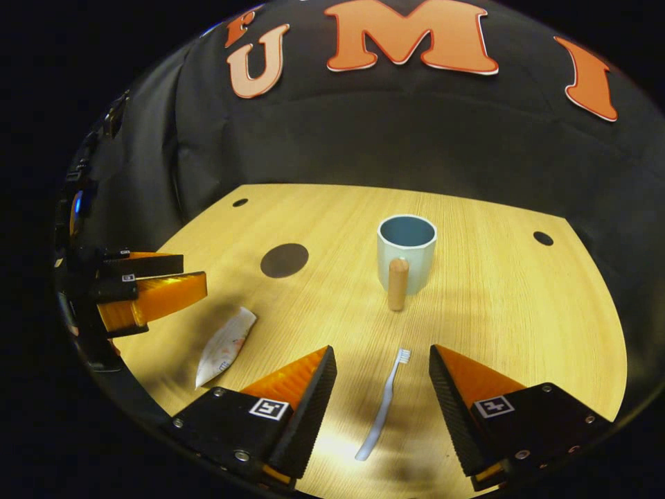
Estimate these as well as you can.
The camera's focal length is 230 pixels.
[request] Ranking pixel (274, 135) and pixel (447, 106) by distance from the camera, which comes out farther? Answer in a sentence.
[reply] Of pixel (274, 135) and pixel (447, 106), the one with the larger depth is pixel (274, 135).
[request] Which lies at a shorter distance from the camera: pixel (356, 276) or pixel (314, 156)? Answer in a sentence.
[reply] The nearer to the camera, of pixel (356, 276) and pixel (314, 156), is pixel (356, 276).
[request] Any idea how far pixel (447, 106) is from pixel (356, 276)? Roughly is fine. Answer in a sentence.
[reply] Pixel (447, 106) and pixel (356, 276) sit about 0.45 metres from each other.
[request] distance camera pixel (285, 129)
Roughly is fine. Answer in a sentence.
[reply] The camera sees pixel (285, 129) at a depth of 0.58 metres.
